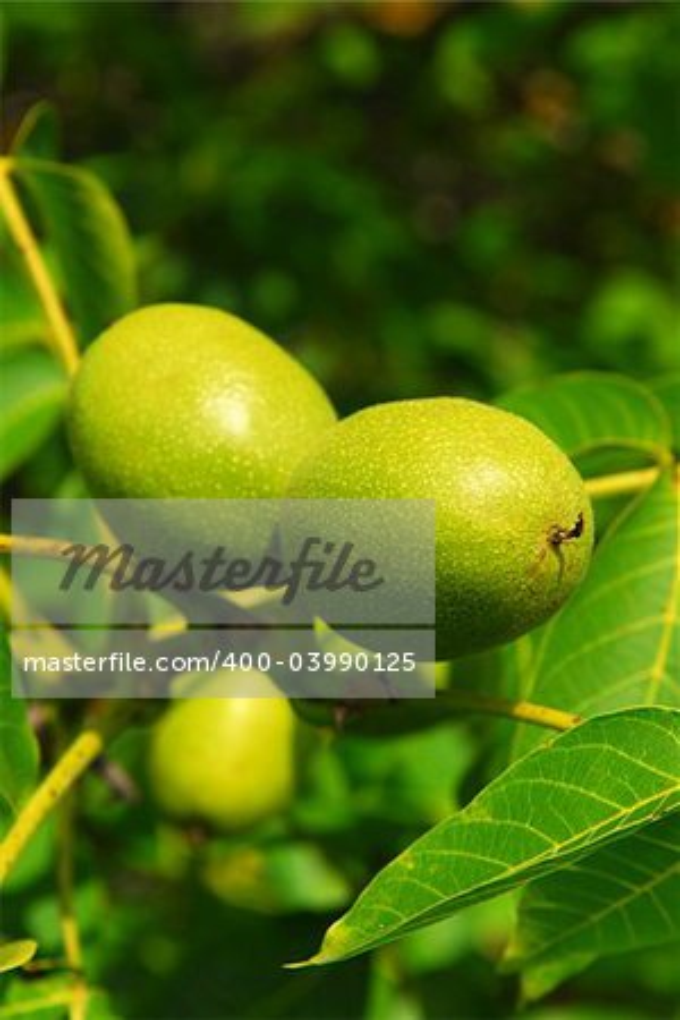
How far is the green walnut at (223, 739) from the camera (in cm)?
47.0
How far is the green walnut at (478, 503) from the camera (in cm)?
35.1
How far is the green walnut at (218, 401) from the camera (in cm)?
38.9
